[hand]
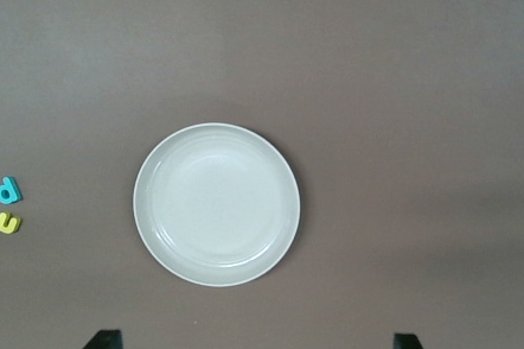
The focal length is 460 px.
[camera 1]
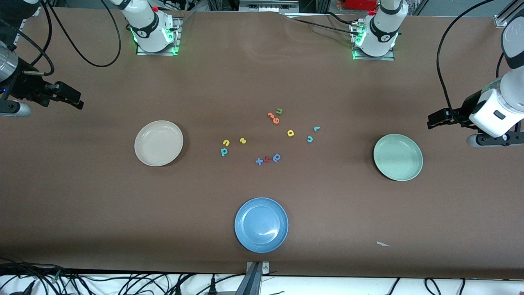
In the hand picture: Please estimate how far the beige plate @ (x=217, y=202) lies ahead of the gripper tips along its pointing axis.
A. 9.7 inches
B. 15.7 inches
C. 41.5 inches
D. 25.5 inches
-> B
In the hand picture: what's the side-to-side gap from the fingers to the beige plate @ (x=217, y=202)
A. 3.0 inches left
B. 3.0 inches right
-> A
